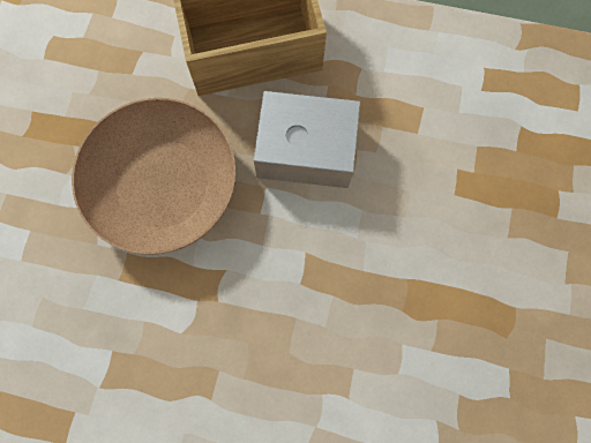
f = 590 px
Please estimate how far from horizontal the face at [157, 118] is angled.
Roughly 43 deg
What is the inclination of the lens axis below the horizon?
Roughly 77 deg
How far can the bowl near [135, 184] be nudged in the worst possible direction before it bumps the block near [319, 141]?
Roughly 0.015 m
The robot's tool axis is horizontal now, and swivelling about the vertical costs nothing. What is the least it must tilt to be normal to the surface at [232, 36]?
Roughly 90 deg
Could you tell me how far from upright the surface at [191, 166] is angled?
Roughly 90 deg
